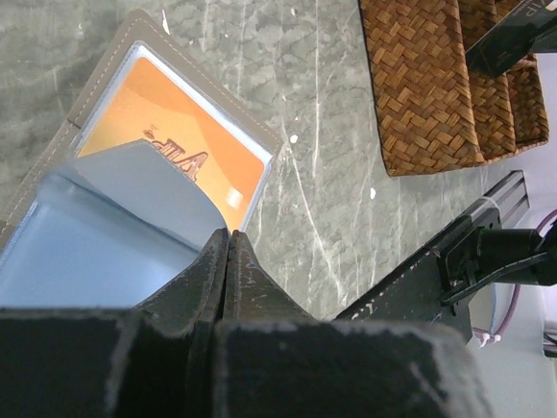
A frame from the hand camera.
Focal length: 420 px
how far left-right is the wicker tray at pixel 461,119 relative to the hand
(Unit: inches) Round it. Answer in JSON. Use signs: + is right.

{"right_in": 7}

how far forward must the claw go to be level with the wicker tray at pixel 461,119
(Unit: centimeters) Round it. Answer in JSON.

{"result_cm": 17}

